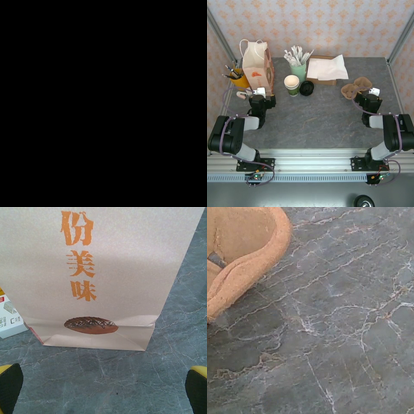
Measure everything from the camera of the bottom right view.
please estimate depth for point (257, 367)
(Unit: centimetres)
I'd say 17.8 centimetres.

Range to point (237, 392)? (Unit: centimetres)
Maybe 17.0 centimetres.

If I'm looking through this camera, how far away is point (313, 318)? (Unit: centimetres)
I'd estimate 19.8 centimetres.

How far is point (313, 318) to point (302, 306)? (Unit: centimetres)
roughly 1.0 centimetres

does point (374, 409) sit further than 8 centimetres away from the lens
Yes

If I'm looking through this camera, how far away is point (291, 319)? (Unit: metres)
It's about 0.197 metres away.

